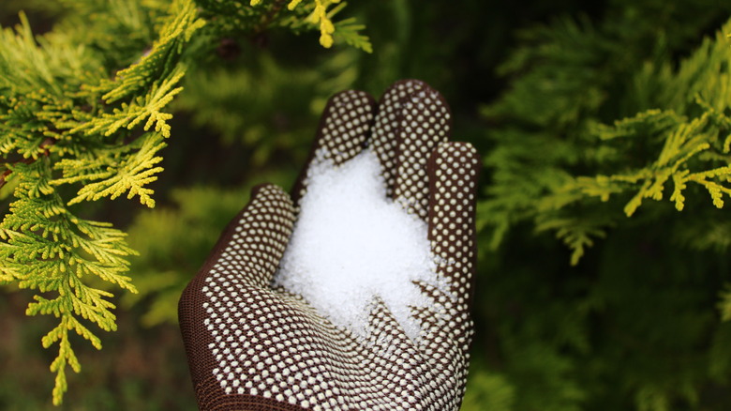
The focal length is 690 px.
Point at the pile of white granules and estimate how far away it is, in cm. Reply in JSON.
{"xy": [356, 247], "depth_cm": 31.0}
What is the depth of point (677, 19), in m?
0.393
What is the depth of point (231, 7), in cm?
29.6
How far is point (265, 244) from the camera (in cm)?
29.4
